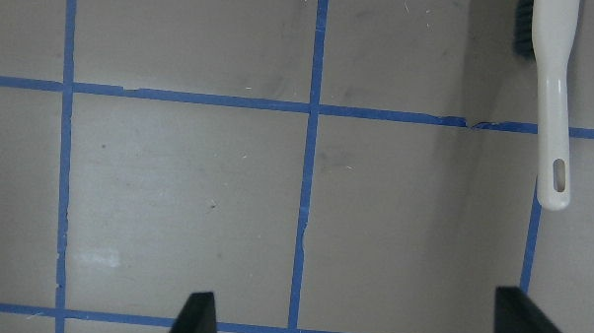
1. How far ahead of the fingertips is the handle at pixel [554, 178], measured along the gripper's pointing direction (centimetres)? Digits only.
21.8
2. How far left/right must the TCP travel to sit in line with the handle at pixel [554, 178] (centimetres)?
right: 18.0
